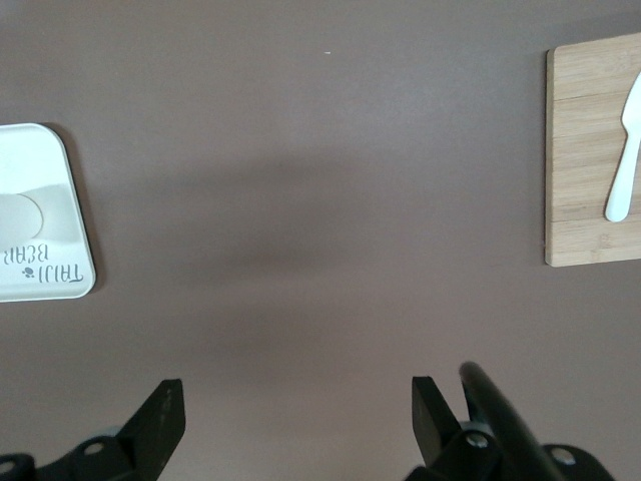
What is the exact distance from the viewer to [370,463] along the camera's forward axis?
1.825 ft

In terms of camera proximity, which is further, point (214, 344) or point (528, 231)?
point (214, 344)

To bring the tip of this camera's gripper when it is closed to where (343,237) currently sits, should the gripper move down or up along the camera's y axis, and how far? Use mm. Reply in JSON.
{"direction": "up", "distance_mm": 65}

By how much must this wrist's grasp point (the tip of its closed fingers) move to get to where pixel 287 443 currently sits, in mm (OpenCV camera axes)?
(-39, 231, 392)

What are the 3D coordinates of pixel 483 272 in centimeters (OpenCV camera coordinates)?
(19.6, 3.7, 47.1)

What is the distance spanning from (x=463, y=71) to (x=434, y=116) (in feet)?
0.178

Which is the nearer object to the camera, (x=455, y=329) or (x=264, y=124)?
(x=264, y=124)

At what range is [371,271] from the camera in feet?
1.574

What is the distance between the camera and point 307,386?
1.735ft

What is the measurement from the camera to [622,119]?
40.3 cm

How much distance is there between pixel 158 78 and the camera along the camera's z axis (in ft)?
1.430

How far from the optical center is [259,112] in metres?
0.439

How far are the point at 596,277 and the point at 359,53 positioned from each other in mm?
384

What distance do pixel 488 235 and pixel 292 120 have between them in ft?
0.871

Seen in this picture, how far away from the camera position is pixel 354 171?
0.450 metres

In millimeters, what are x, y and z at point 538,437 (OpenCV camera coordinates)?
(296, 268, 526)

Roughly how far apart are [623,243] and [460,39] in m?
0.295

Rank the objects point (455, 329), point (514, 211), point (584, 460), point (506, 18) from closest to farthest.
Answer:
1. point (584, 460)
2. point (506, 18)
3. point (514, 211)
4. point (455, 329)

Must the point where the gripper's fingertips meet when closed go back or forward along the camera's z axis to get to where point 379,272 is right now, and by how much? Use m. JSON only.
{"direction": "forward", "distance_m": 0.316}

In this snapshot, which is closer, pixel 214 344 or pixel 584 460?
pixel 584 460

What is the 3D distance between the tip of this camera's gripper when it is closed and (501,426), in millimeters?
88

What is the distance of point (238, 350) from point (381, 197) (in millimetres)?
276

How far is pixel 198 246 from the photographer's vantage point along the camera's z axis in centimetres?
48.6

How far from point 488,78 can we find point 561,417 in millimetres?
449

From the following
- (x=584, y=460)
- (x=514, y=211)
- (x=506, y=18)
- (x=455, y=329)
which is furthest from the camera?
(x=455, y=329)

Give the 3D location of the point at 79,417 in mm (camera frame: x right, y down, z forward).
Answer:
(-360, 260, 568)

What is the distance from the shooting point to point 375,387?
0.523 meters
